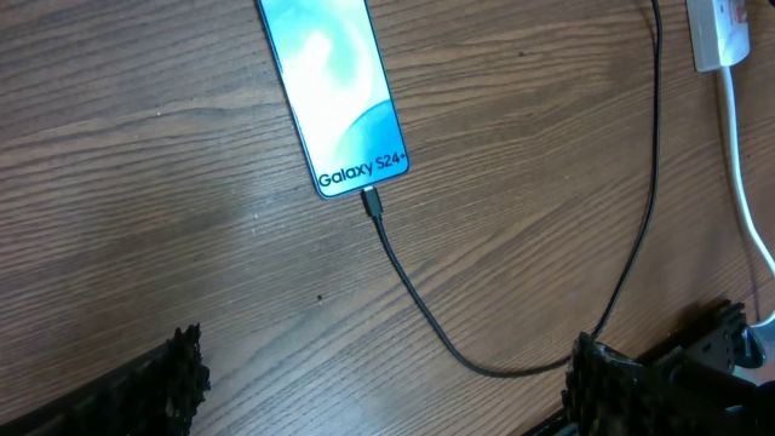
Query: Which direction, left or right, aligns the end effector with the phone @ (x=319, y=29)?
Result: Left.
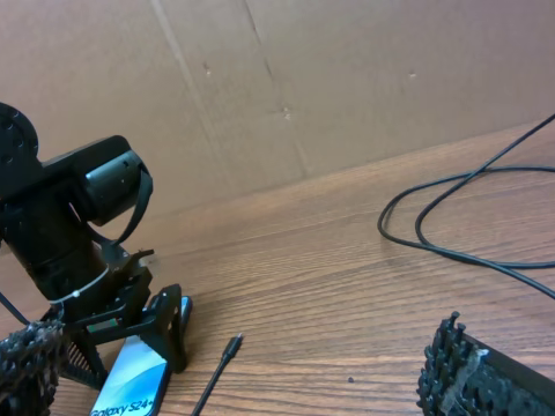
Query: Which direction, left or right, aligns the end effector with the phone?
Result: Left.
